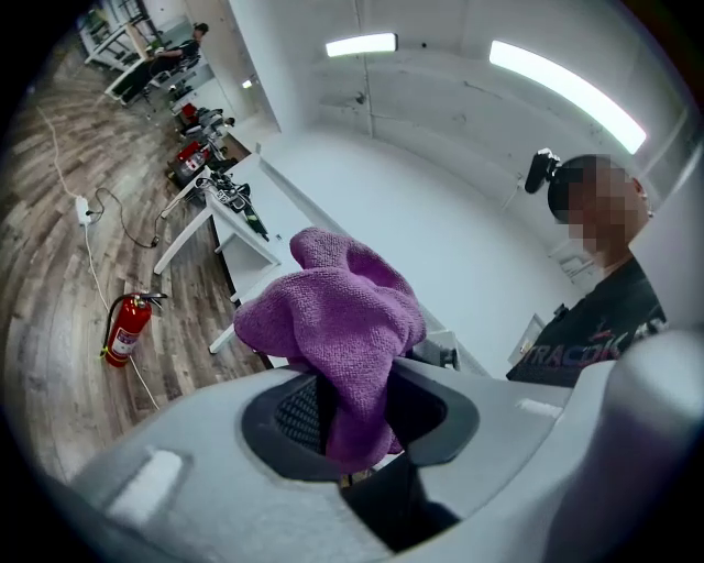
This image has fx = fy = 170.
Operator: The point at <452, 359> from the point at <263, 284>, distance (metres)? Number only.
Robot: 1.85
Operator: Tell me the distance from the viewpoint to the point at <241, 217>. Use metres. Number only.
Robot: 1.33
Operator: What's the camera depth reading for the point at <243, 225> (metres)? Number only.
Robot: 1.22
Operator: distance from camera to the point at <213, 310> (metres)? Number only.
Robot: 1.23
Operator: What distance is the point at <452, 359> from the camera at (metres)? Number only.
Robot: 0.19
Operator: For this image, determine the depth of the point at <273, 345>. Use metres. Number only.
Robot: 0.09
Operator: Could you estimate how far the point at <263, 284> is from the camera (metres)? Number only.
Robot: 1.66
